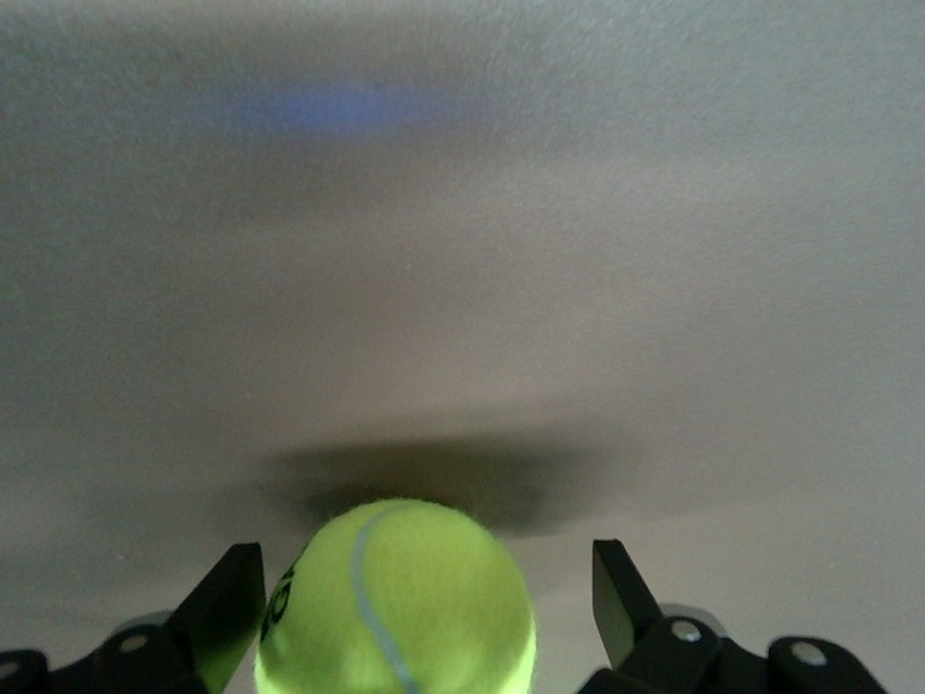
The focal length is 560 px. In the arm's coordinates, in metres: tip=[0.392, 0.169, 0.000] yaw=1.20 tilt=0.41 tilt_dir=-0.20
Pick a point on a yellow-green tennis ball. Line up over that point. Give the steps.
Yellow-green tennis ball: at (402, 600)
Spot straight below the gripper: (428, 542)
Error right in the image ≈ -0.006 m
Error up in the image ≈ 0.032 m (measured parallel to the ground, though from here the point appears below the landing spot)
Image right, in the arm's axes = (cos(yaw), sin(yaw)) = (cos(1.20), sin(1.20)) = (0.362, 0.932)
Image up, in the arm's axes = (-sin(yaw), cos(yaw)) = (-0.932, 0.362)
Move = error right × image right + error up × image up = -0.006 × (0.362, 0.932) + 0.032 × (-0.932, 0.362) = (-0.032, 0.006) m
New position = tip + move = (0.392, 0.169) + (-0.032, 0.006) = (0.360, 0.175) m
Distance to move = √((-0.032)² + 0.006²) = 0.033 m
Lined up already (within 0.02 m)? 0.033 ≥ 0.02, so no
